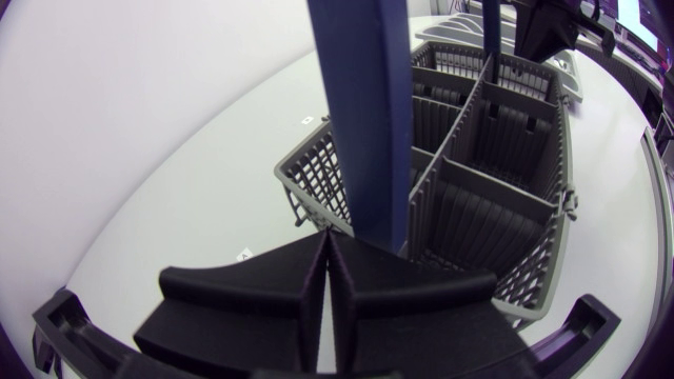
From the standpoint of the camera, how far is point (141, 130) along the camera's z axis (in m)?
0.40

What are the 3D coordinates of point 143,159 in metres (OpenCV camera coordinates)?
(-0.418, -0.028, 0.427)

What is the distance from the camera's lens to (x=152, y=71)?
0.38m

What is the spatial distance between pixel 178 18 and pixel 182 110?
0.22 meters

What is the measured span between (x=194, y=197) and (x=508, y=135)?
410 millimetres

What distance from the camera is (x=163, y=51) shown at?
378mm

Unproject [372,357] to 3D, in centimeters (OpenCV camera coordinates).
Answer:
(0.7, 2.8, 2.7)

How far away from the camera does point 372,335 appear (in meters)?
0.03

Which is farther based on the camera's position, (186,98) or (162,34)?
(186,98)

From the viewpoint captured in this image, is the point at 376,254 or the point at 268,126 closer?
the point at 376,254

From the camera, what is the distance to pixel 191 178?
1.217 feet

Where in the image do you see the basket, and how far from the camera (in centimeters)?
(495, 137), 17.3 centimeters

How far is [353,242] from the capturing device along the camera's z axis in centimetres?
8.8

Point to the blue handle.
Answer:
(362, 116)

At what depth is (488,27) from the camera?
0.16 metres

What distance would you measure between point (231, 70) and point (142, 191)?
1.166 feet

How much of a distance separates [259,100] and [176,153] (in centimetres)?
22.5

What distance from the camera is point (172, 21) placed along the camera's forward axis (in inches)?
14.23

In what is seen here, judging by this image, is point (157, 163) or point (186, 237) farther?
point (157, 163)
